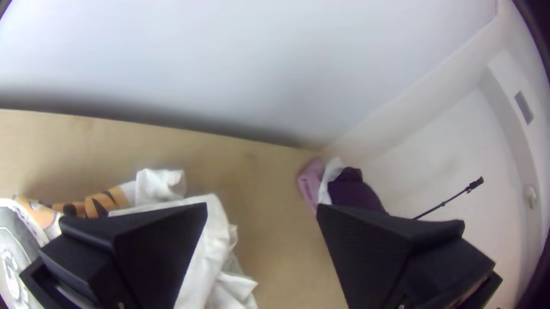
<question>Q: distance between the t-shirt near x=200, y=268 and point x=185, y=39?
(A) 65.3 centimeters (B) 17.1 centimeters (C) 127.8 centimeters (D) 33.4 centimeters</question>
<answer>D</answer>
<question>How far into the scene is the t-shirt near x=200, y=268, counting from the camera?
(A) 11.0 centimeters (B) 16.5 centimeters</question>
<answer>B</answer>
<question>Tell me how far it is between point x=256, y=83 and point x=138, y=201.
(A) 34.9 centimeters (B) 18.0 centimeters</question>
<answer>A</answer>
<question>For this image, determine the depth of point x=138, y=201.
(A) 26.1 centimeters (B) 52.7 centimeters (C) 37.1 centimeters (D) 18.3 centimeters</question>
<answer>D</answer>
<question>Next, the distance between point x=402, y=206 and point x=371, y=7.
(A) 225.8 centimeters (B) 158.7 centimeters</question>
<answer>B</answer>
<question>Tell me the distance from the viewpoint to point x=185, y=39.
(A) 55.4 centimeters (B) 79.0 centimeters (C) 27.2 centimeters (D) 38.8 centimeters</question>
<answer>C</answer>
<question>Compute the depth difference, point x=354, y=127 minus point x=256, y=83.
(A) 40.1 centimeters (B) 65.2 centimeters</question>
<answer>A</answer>
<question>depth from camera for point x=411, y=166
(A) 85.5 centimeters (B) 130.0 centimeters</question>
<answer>B</answer>
